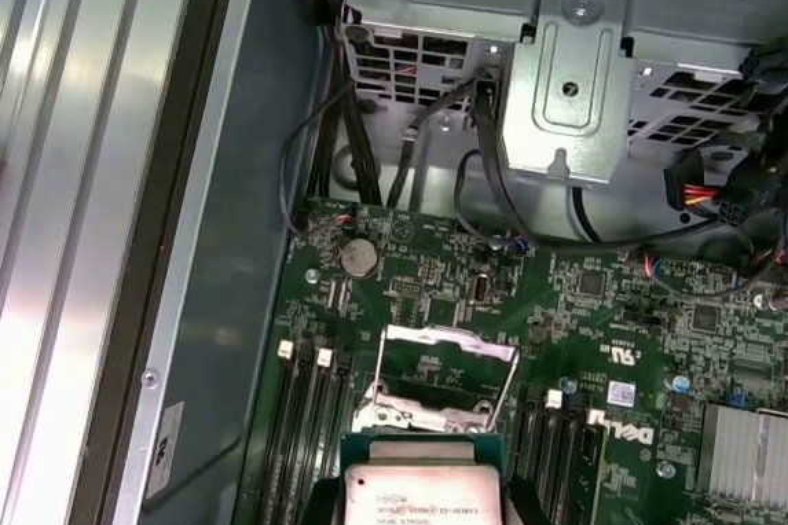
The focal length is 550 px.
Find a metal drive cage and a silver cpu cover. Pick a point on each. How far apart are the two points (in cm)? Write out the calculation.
Metal drive cage: pixel (572, 58), depth ≈ 21.5 cm
Silver cpu cover: pixel (451, 340), depth ≈ 28.0 cm
Difference in the image plane ≈ 12.8 cm
Depth difference = 28.0 - 21.5 = 6.5 cm
Straight-line distance = √(difference in the image plane² + depth difference²) = √(12.8² + 6.5²) = 14.4 cm
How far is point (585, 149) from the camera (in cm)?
21.2
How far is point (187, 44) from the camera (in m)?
0.156
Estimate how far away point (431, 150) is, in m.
0.307
